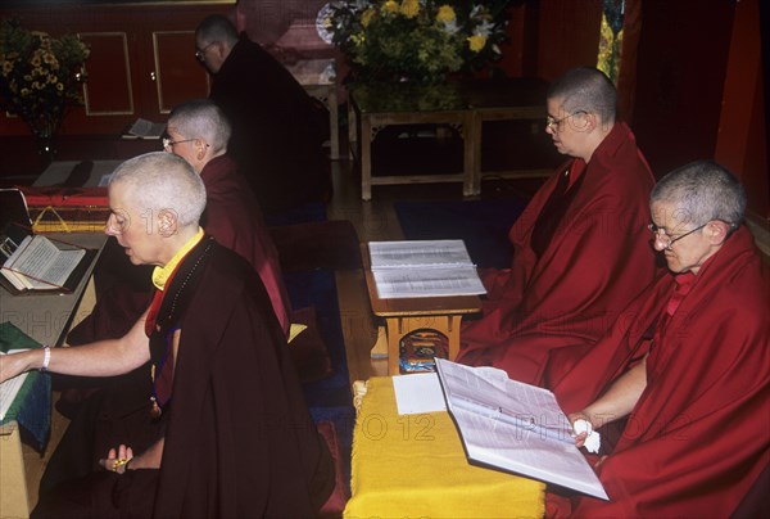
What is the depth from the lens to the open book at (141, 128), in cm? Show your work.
Opposite edges: (128, 128), (165, 129)
Actual size parallel to the image plane ~ 25.9 cm
Size in the image = sqrt((165 - 128)**2 + (129 - 128)**2) = 37 px
Focal length ~ 900 px
Distance = focal length * actual size / size in the image = 900 * 25.9 / 37 = 630.0 cm
